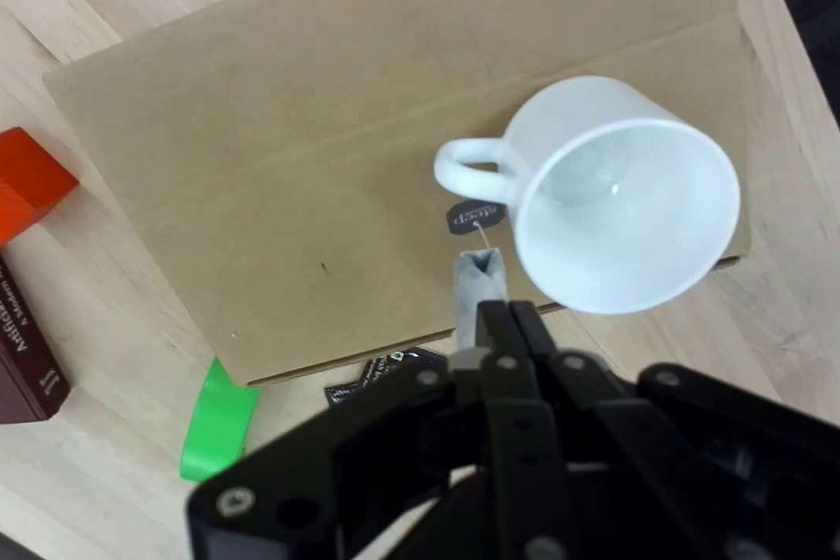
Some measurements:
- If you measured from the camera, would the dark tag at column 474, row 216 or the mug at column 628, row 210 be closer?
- It's the mug.
